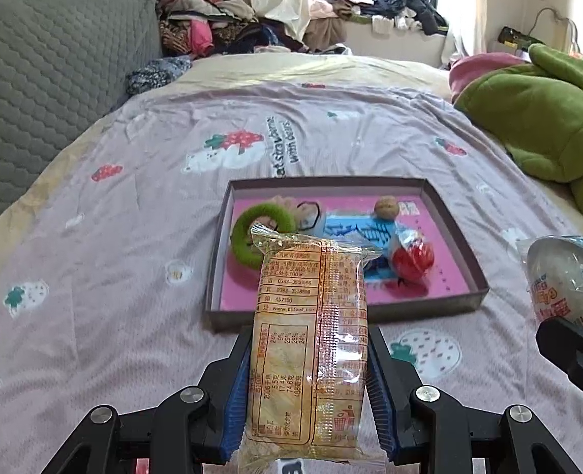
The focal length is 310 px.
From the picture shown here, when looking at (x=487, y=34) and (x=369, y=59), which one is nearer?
(x=369, y=59)

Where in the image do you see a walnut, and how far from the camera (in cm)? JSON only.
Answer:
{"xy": [387, 209], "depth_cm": 40.9}

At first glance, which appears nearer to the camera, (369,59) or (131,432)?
(131,432)

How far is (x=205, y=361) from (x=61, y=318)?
19.8cm

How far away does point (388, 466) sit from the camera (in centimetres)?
18.5

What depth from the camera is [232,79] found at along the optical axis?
1037 mm

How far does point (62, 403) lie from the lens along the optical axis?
0.213m

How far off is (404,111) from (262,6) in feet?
5.990

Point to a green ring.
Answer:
(250, 243)

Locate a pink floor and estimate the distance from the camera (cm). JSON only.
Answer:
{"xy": [445, 268], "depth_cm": 35.1}

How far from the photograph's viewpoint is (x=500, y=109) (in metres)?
0.629

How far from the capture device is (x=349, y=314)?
0.340 feet

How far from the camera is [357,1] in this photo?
2175mm

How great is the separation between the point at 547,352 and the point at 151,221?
1.493 feet

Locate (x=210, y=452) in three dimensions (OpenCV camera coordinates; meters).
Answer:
(-0.021, 0.052, 0.062)

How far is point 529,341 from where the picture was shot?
26.0cm

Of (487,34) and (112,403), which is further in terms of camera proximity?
(487,34)

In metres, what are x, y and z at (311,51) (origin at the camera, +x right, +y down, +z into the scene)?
(0.135, -1.498, 2.217)

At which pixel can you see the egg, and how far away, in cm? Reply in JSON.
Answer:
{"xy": [578, 287], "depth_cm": 8.2}

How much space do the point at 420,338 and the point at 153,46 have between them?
5.522ft

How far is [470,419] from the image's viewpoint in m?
0.063
